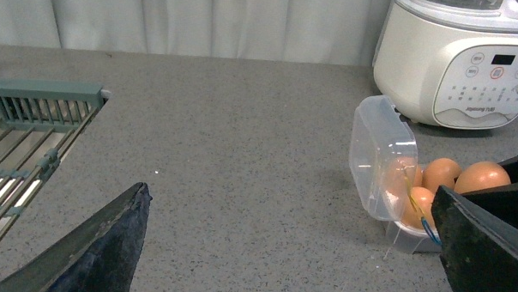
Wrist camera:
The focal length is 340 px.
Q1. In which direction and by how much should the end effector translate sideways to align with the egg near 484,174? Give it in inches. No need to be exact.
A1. 8 right

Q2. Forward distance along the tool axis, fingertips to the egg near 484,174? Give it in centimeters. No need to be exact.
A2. 17

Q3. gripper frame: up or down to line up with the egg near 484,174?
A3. down

